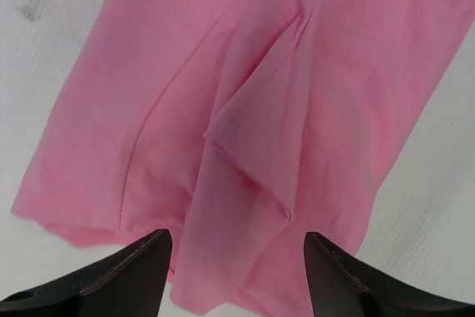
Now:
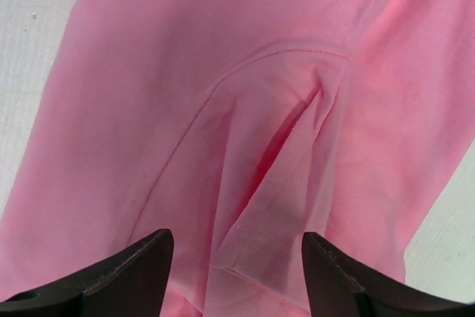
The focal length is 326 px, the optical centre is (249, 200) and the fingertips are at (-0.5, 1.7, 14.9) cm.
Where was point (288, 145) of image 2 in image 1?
[271, 52]
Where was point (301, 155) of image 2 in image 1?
[282, 60]
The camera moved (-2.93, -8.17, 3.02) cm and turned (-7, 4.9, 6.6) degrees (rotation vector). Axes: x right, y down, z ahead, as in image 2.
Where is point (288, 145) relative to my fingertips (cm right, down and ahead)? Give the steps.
In image 1: (271, 52)
Lens distortion: small
With the camera's turn undone = (271, 52) rotated by (7, -4.9, -6.6) degrees = (223, 1)
Shift in y = 1 - 145 = -144 px
Pixels from centre = 1 - 200 = -199 px
Depth = (focal length * move down - pixels from centre * move ahead) / shift = (326 * (-8.17) - (-199) * 3.02) / (-144) = (-2663.42 - (-600.98)) / (-144) = -2062.44 / (-144) = 14.3 cm
Right of the camera = (x - centre x) * depth / focal length = (288 - 249) * 14.3 / 326 = 1.7 cm
Down from the camera = (y - centre y) * depth / focal length = (145 - 200) * 14.3 / 326 = -2.4 cm
Offset = (right, down, depth) - fingertips = (1.7, -2.4, 14.3) - (-0.5, 1.7, 14.9) = (2.2, -4.1, -0.6) cm
If I closed now, would that point be between the fingertips? no
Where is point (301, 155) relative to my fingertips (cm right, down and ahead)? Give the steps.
In image 1: (282, 60)
Lens distortion: small
With the camera's turn undone = (282, 60) rotated by (7, -4.9, -6.6) degrees = (236, 9)
Shift in y = 9 - 155 = -146 px
Pixels from centre = 9 - 200 = -191 px
Depth = (focal length * move down - pixels from centre * move ahead) / shift = (326 * (-8.17) - (-191) * 3.02) / (-146) = (-2663.42 - (-576.82)) / (-146) = -2086.6 / (-146) = 14.3 cm
Right of the camera = (x - centre x) * depth / focal length = (301 - 249) * 14.3 / 326 = 2.3 cm
Down from the camera = (y - centre y) * depth / focal length = (155 - 200) * 14.3 / 326 = -2.0 cm
Offset = (right, down, depth) - fingertips = (2.3, -2.0, 14.3) - (-0.5, 1.7, 14.9) = (2.8, -3.7, -0.6) cm
If I closed now, would that point be between the fingertips? no
